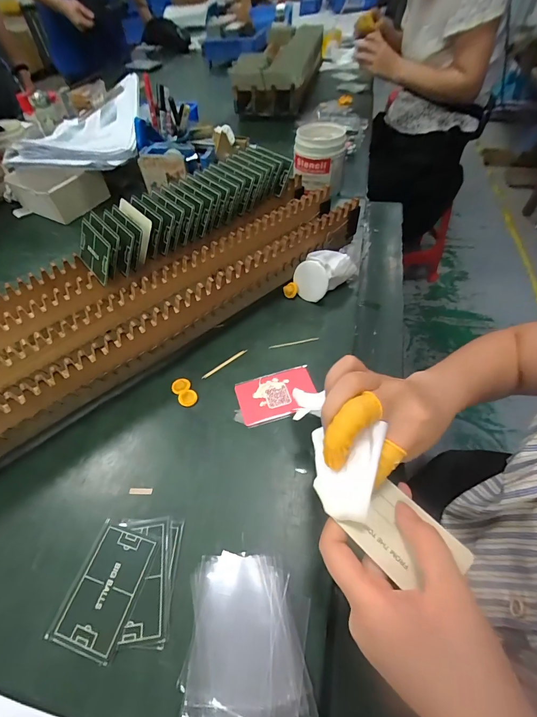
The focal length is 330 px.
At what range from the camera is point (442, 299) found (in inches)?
59.76

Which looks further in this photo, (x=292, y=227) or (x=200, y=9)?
(x=200, y=9)

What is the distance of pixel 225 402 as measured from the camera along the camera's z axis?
366 mm

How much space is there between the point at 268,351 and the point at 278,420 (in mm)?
97

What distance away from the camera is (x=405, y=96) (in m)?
1.116

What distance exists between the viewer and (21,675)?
0.738ft

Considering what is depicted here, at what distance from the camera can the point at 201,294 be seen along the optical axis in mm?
371

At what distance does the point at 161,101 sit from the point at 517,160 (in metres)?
2.467

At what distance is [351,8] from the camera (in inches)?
55.48

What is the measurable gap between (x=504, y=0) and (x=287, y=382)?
1.510 meters

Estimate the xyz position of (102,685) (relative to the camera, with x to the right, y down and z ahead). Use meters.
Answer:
(-0.117, 0.231, 0.220)

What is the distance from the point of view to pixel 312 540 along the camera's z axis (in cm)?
27.6

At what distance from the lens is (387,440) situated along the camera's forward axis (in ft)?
0.735

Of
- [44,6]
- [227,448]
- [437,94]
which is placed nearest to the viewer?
[227,448]

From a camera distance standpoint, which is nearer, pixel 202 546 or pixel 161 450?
pixel 202 546

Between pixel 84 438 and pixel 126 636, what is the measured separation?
187 mm

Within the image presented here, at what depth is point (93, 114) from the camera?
2.429 ft

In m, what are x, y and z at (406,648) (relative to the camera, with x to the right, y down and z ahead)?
(0.072, 0.152, 0.168)

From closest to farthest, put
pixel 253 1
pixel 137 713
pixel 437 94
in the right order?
pixel 137 713 < pixel 437 94 < pixel 253 1

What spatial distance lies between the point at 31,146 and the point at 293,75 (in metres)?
0.609

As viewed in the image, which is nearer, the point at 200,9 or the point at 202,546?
the point at 202,546

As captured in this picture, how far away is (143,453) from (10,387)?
0.156m

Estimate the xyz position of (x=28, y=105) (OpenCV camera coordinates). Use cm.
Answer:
(-68.3, -71.4, 94.6)
